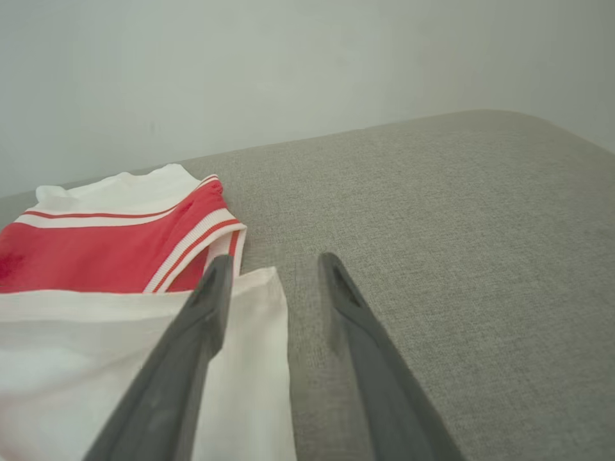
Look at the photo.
distance point (291, 399) and point (510, 249)
Answer in meters. 0.145
what is distance between point (322, 48) and point (383, 241)
Answer in meters. 0.361
Is point (383, 241) farther from the camera than point (451, 401), or is it the other way around? point (383, 241)
